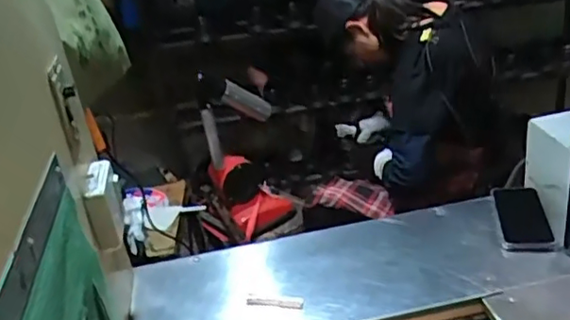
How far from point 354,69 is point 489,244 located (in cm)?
163.3

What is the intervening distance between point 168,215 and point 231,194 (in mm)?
341

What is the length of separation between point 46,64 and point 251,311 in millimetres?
427

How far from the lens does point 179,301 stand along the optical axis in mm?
915

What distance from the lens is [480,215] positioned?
38.85 inches

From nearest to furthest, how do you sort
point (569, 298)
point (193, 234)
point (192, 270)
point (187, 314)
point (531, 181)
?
point (569, 298)
point (187, 314)
point (192, 270)
point (531, 181)
point (193, 234)

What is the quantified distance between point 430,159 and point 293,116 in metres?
1.197

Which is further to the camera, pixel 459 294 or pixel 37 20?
pixel 459 294

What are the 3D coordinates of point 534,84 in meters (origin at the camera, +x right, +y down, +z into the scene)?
(0.978, -0.296, 2.330)

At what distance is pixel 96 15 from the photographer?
101.7cm

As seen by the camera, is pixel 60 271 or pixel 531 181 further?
pixel 531 181

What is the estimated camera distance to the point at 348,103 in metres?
2.543

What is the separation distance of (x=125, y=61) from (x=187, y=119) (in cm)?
156.7

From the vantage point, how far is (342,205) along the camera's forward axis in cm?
168.8

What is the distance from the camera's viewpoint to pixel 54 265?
59.5cm

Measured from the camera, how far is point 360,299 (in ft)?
2.760

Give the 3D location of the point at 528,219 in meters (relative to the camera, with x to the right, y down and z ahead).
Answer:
(0.392, 0.096, 0.957)

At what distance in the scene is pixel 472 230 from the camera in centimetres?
96.0

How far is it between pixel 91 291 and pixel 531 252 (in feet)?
2.030

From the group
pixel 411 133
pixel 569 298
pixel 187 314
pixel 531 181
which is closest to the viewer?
pixel 569 298

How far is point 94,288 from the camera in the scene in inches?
27.20

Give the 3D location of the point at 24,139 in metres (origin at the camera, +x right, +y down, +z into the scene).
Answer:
(-0.299, -0.024, 0.713)

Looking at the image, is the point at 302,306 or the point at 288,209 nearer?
the point at 302,306
